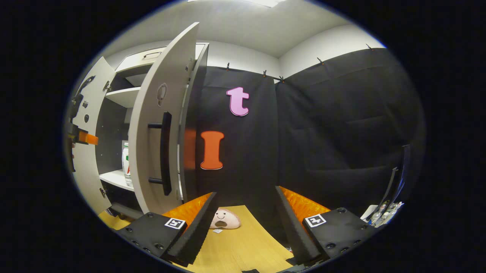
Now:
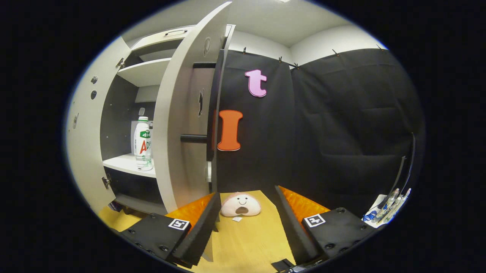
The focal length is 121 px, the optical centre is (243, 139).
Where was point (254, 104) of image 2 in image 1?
[236, 123]
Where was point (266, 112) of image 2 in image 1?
[248, 130]
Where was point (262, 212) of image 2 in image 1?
[241, 225]
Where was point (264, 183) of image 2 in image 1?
[247, 199]
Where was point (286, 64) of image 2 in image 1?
[271, 78]
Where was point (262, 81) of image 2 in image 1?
[244, 99]
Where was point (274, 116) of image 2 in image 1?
[256, 134]
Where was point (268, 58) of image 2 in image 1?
[251, 73]
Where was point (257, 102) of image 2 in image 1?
[239, 121]
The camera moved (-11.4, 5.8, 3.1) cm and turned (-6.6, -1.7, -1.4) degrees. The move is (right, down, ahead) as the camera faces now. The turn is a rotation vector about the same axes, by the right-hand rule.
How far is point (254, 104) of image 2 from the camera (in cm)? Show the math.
In image 1: (236, 123)
Lens distortion: too large to triangulate
Estimated depth ≈ 92.5 cm
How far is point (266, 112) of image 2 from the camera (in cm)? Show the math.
In image 1: (248, 130)
Lens distortion: too large to triangulate
Estimated depth ≈ 95.6 cm
